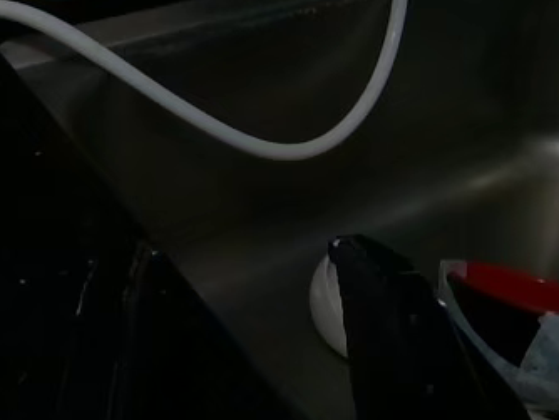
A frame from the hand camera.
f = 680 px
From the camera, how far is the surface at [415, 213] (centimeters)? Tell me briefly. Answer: The distance from the camera to the surface at [415, 213] is 54.9 cm.
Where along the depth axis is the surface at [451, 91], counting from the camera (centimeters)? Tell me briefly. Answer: In camera coordinates, the surface at [451, 91] has a depth of 54.1 cm.
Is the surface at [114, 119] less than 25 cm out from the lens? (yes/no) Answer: No
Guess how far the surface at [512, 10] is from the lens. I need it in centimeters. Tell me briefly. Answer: The surface at [512, 10] has a depth from the camera of 54.1 cm.
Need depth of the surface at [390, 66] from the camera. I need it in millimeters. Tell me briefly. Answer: From where the picture was taken, the surface at [390, 66] is about 472 mm away.
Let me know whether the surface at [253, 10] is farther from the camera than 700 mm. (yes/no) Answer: No
